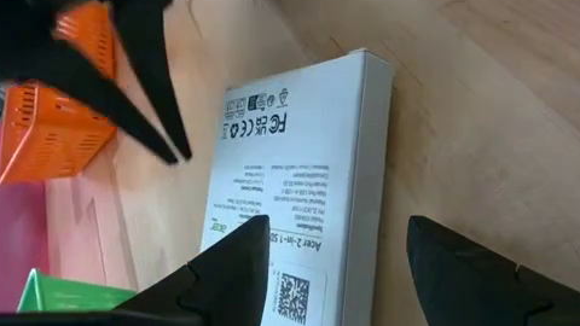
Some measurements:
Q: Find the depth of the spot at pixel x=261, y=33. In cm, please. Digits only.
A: 16.7
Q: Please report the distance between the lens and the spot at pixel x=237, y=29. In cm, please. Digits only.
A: 18.1
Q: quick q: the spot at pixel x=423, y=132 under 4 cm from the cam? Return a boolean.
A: False
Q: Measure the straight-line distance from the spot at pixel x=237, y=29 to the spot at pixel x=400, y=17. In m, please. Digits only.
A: 0.088
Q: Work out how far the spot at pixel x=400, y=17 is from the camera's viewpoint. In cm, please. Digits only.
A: 11.7
